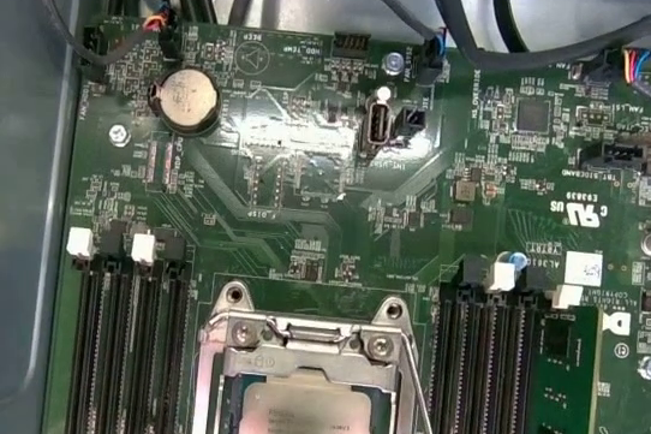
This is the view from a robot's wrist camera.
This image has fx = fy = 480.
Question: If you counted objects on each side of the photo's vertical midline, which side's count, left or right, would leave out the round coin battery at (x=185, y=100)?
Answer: right

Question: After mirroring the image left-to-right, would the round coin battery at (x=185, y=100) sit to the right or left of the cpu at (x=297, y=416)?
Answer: right

